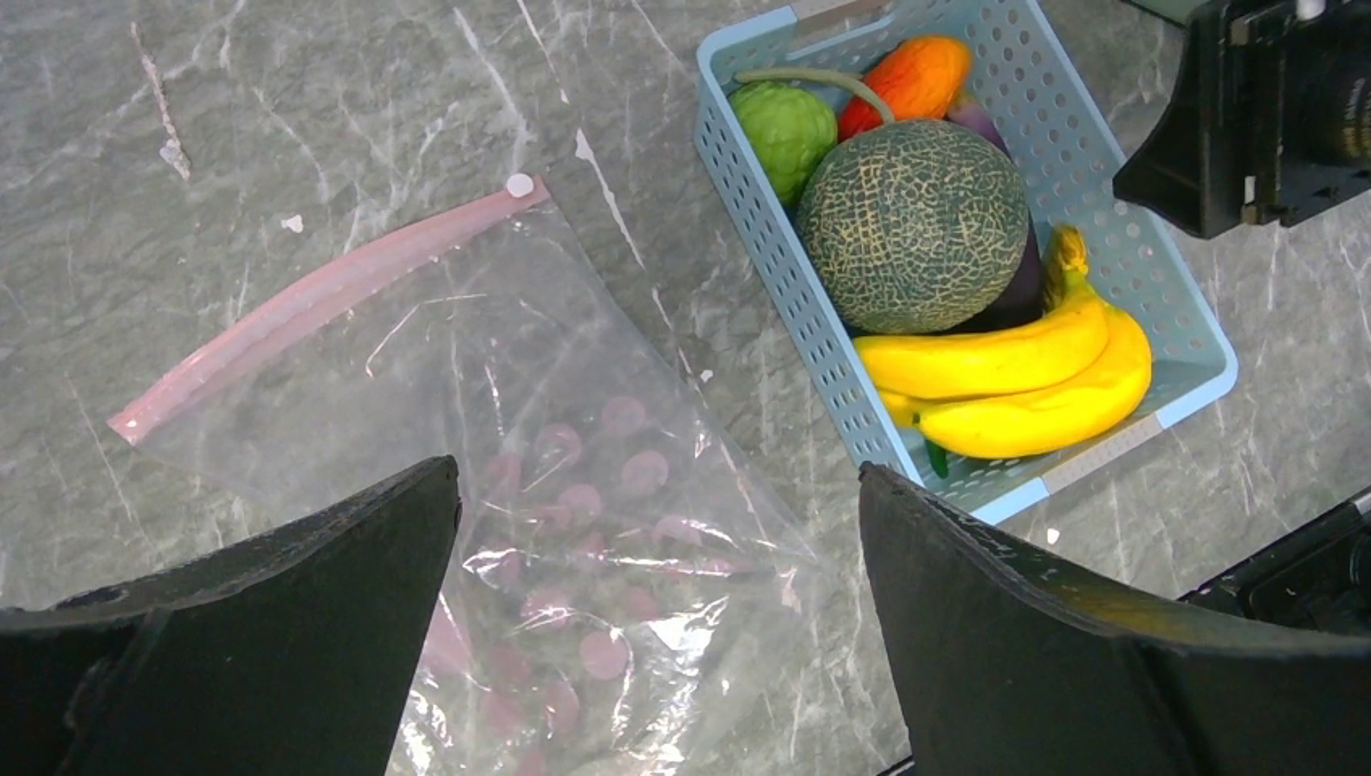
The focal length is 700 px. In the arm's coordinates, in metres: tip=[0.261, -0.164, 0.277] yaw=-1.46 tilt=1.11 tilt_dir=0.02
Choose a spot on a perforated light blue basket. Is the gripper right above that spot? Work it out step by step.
Perforated light blue basket: at (1025, 81)
Going straight down, the gripper lands at: (598, 519)
Offset right in the image ~ 0.252 m
Offset up in the image ~ 0.269 m
Image right, in the arm's axes = (cos(yaw), sin(yaw)) = (cos(-1.46), sin(-1.46)) = (0.111, -0.994)
Image up, in the arm's axes = (-sin(yaw), cos(yaw)) = (0.994, 0.111)
Move = offset right * image right + offset up * image up = 0.252 * (0.111, -0.994) + 0.269 * (0.994, 0.111) = (0.295, -0.221) m
New position = tip + move = (0.261, -0.164) + (0.295, -0.221) = (0.556, -0.385) m
Length of the move = sqrt(0.295**2 + (-0.221)**2) = 0.369 m
Lined up (within 0.02 m)? 0.369 >= 0.02, so no
